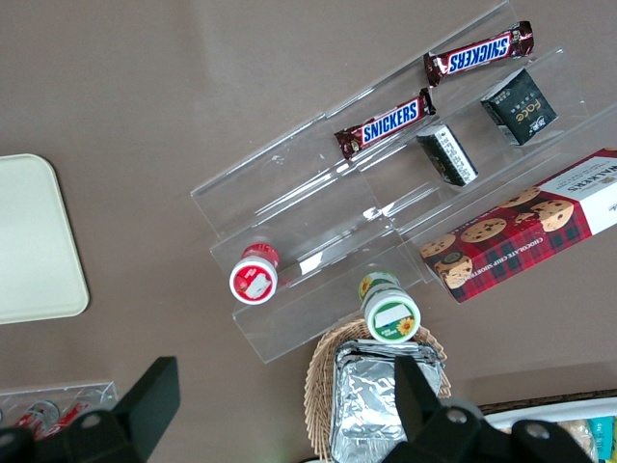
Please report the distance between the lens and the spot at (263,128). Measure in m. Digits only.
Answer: 0.544
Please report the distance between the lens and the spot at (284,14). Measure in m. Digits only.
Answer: 0.511
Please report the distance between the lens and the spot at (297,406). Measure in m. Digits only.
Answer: 0.651
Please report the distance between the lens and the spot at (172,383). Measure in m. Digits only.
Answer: 0.134
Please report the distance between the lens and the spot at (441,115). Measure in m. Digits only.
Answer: 0.508
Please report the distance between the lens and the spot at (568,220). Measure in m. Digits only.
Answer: 0.365
